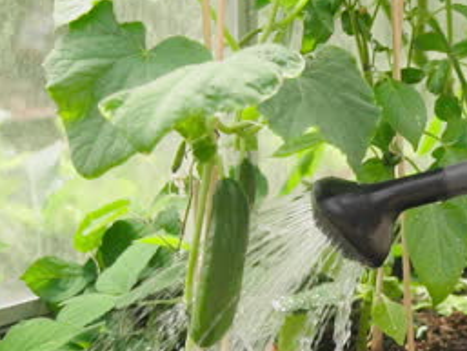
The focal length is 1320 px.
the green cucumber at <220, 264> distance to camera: 4.8 ft
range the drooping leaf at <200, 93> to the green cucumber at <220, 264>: 1.1 ft
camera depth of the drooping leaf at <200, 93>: 3.8 ft
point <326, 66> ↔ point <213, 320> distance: 1.0 ft
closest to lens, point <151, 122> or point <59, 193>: point <151, 122>
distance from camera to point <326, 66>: 4.6 ft
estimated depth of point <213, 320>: 4.8 ft
